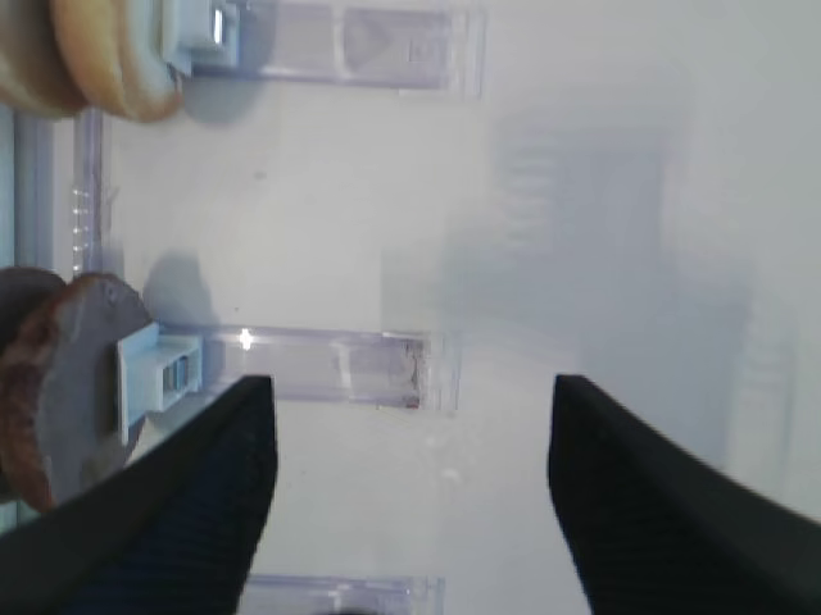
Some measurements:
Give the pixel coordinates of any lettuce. Not in the image
